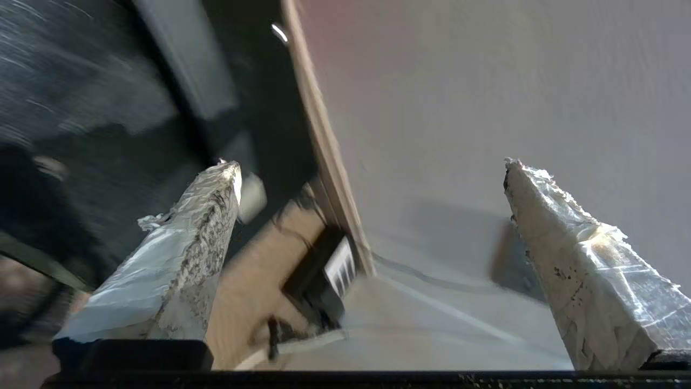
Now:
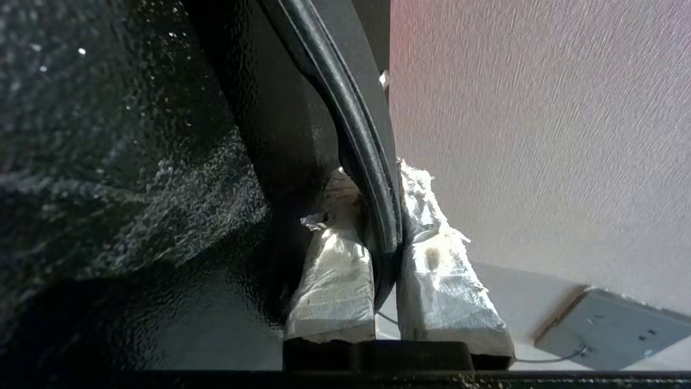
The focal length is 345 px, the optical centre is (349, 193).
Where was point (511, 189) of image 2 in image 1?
[444, 156]
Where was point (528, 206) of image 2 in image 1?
[460, 170]
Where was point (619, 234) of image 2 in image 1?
hidden
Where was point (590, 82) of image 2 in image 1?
[469, 69]
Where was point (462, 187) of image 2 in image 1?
[411, 155]
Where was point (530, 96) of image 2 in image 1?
[435, 80]
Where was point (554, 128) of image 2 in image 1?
[457, 104]
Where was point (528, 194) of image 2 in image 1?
[457, 160]
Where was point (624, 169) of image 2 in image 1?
[514, 136]
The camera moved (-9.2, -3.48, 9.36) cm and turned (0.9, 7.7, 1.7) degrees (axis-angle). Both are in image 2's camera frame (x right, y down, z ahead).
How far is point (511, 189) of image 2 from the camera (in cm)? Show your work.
Match in image 1: (444, 156)
Lens distortion: small
Without the rotation = (444, 156) rotated by (-0.9, -7.7, -1.7) degrees = (394, 160)
Parallax in x = 394 - 511 = -117 px
Pixels from centre = 394 - 349 = 45 px
Depth = (focal length * move right - pixels from centre * move ahead) / parallax = (345 * (-9.2) - 45 * 9.36) / (-117) = (-3174 - 421.2) / (-117) = -3595.2 / (-117) = 30.7 cm
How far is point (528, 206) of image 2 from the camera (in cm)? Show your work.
Match in image 1: (460, 170)
Lens distortion: small
Without the rotation = (460, 170) rotated by (-0.9, -7.7, -1.7) degrees = (410, 174)
Parallax in x = 410 - 528 = -118 px
Pixels from centre = 410 - 349 = 61 px
Depth = (focal length * move right - pixels from centre * move ahead) / parallax = (345 * (-9.2) - 61 * 9.36) / (-118) = (-3174 - 570.96) / (-118) = -3744.96 / (-118) = 31.7 cm
